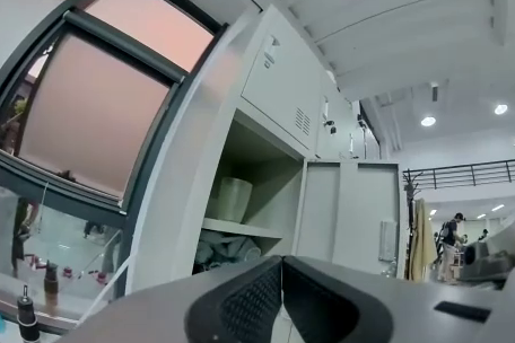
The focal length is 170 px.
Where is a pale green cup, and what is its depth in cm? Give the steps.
Position in the image: (234, 199)
Opposite edges: (218, 196), (247, 204)
Span in the image = √((247 − 218)² + (204 − 196)²) = 30 px
Physical span ≈ 7.2 cm
Depth = focal length × physical span ÷ span in the image = 170 × 7.2 ÷ 30 = 40.8 cm
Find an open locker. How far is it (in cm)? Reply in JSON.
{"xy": [270, 175], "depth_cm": 57.3}
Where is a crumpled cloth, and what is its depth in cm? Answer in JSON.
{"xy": [220, 248], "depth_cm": 47.9}
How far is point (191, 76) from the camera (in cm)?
88.8
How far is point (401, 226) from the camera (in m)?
0.33
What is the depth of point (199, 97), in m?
0.49
